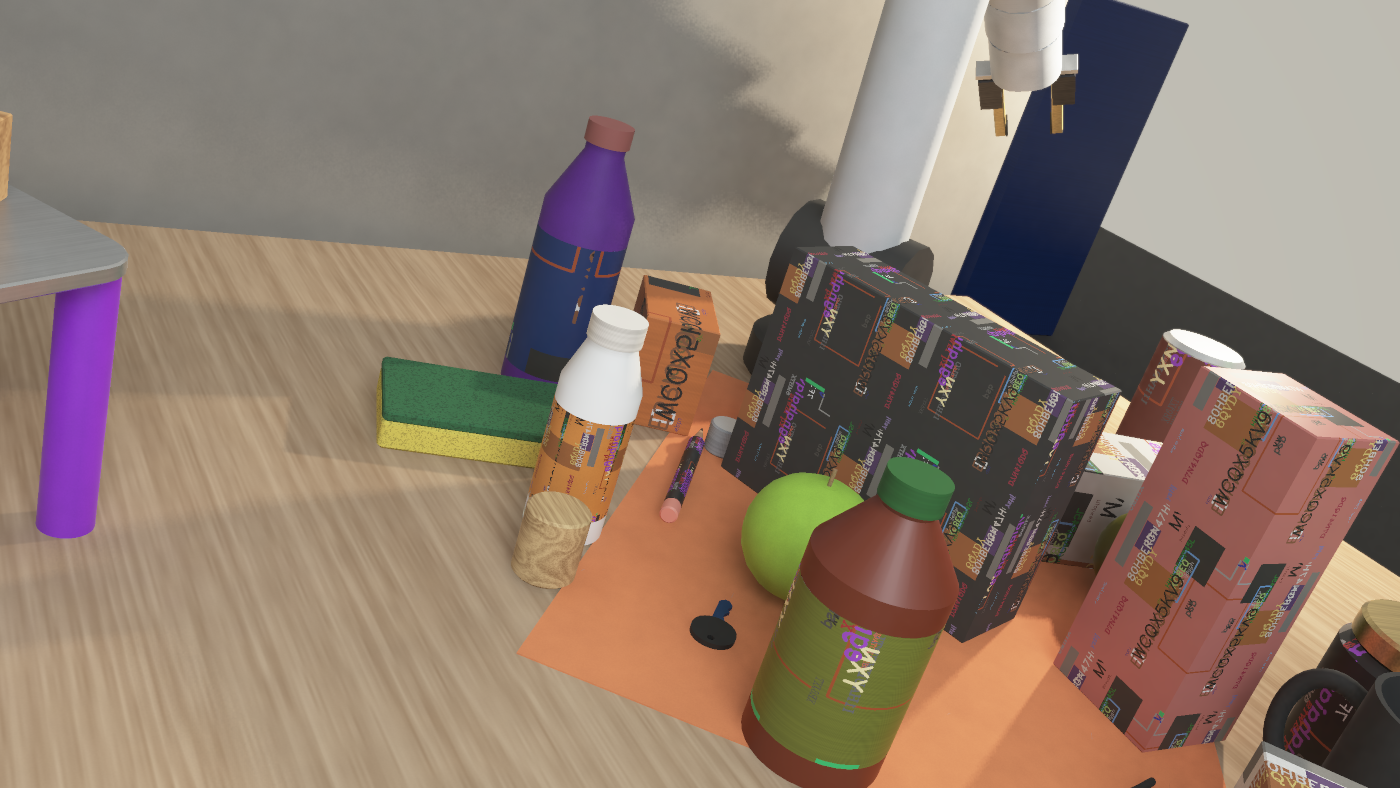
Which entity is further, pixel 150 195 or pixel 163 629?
pixel 150 195

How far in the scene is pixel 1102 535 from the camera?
2.569 feet

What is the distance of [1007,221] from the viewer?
3.64m

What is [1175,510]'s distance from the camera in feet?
2.08

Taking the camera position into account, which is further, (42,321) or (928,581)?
(42,321)

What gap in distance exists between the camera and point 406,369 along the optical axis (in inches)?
29.31

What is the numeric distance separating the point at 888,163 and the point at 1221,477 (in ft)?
1.17

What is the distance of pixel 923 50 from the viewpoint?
833mm

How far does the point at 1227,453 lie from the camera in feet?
2.00

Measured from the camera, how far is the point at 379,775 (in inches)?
18.78

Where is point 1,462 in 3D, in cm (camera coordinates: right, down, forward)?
(-33.4, 3.3, 58.6)

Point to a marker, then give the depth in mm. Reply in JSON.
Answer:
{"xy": [682, 478], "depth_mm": 749}

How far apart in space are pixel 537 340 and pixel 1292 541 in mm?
458

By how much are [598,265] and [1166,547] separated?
37.7cm

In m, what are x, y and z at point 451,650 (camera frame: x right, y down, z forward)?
(-0.113, 0.117, 0.558)

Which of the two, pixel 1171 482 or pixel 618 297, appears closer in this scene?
pixel 1171 482

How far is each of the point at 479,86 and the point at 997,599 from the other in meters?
0.59

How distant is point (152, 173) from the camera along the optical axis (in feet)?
2.97
